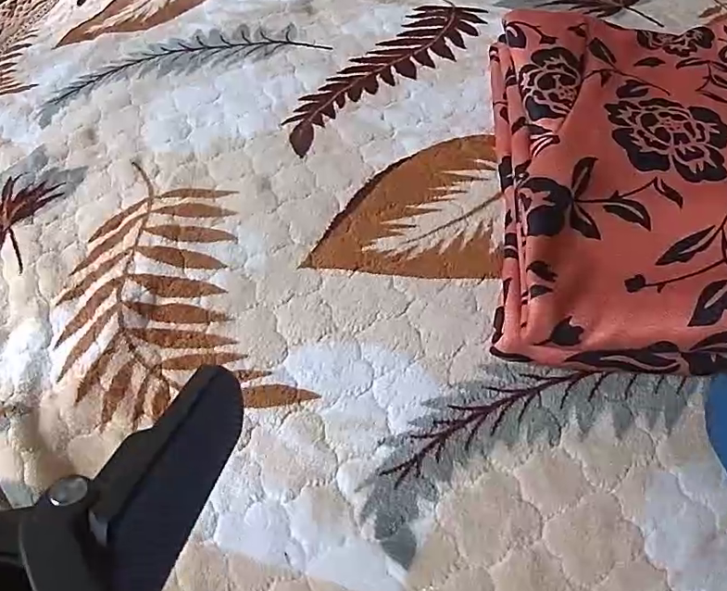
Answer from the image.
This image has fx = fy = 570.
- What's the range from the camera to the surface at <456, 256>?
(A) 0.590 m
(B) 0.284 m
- B
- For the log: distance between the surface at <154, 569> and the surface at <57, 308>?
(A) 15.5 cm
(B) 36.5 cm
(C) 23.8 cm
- C
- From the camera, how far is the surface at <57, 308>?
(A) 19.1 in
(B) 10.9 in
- B
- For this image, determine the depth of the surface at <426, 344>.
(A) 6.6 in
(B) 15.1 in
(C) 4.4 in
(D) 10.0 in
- D
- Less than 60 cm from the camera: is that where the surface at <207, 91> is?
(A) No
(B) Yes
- B
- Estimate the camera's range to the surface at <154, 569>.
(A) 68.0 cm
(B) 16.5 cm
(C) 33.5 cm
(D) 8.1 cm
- D
